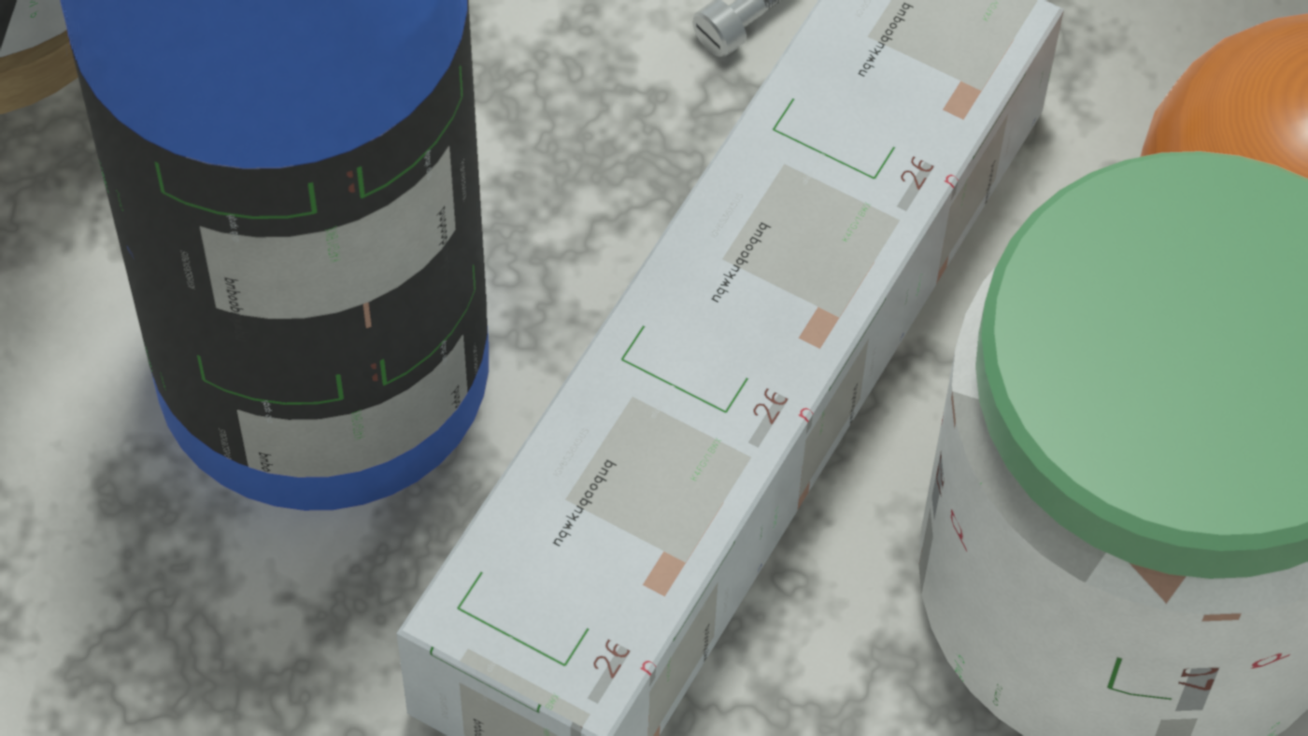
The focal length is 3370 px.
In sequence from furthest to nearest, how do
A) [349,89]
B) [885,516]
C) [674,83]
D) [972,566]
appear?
[674,83] > [885,516] > [972,566] > [349,89]

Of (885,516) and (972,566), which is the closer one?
(972,566)

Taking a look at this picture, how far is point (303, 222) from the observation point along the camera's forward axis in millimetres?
572

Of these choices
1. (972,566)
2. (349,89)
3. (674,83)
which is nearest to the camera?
(349,89)

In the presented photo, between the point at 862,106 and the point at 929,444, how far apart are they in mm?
69

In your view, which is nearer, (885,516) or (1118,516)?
(1118,516)

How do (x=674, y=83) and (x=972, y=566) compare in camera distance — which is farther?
(x=674, y=83)

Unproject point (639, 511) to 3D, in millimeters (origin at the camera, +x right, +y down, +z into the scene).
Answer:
(-3, 27, 625)

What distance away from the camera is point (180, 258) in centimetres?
59.0

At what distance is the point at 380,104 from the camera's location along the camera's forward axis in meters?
0.551

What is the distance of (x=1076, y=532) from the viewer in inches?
22.52

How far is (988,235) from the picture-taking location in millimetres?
701

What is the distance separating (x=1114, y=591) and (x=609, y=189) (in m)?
0.174

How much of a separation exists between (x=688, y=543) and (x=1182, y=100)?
0.133 metres

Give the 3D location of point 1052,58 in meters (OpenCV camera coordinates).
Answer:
(0.082, -0.064, 0.695)

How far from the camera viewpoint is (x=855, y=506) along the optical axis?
2.198ft

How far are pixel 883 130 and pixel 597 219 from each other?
6.9 cm

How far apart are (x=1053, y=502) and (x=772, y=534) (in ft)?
0.318

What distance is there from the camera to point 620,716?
60.6 cm

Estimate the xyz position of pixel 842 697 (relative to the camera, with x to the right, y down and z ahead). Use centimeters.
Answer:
(3.6, 6.4, 65.0)

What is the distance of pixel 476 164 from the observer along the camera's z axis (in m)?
0.613

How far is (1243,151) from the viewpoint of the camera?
2.100ft

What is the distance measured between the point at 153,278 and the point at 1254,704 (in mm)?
215
